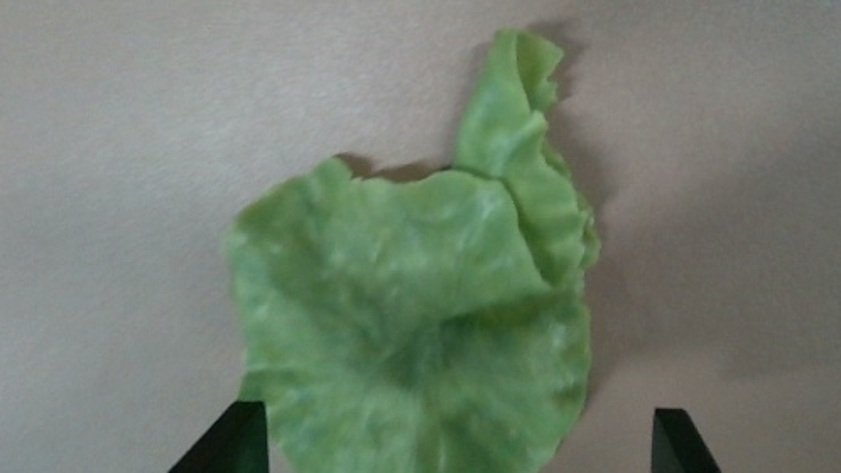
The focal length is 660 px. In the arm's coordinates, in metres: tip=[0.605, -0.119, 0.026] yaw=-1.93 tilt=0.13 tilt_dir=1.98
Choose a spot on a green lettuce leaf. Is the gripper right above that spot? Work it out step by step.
Green lettuce leaf: pixel (419, 353)
Where the gripper would land: (471, 402)
Gap right in the picture ≈ -0.014 m
Gap up in the picture ≈ 0.015 m
Picture right, in the arm's axes = (cos(yaw), sin(yaw)) = (cos(-1.93), sin(-1.93)) = (-0.352, -0.936)
Picture up, in the arm's axes = (-sin(yaw), cos(yaw)) = (0.936, -0.352)
Move = gap right · picture right + gap up · picture up = -0.014 · (-0.352, -0.936) + 0.015 · (0.936, -0.352) = (0.019, 0.008) m
Goal = tip + move = (0.605, -0.119) + (0.019, 0.008) = (0.624, -0.111) m
Length of the move = √(0.019² + 0.008²) = 0.021 m
Lined up (within 0.02 m)? 0.021 ≥ 0.02, so no
